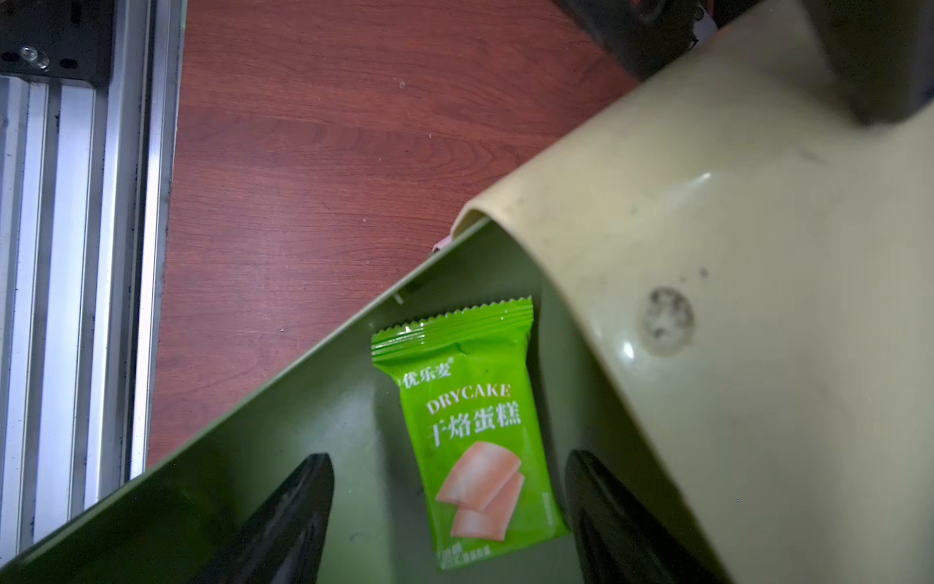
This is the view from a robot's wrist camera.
The lateral and vertical move bringing the gripper in line with the small green packet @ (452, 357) is 1 mm left and 21 mm up.
Only counting the approach direction, the small green packet is forward of the fingertip plane by 24 mm.
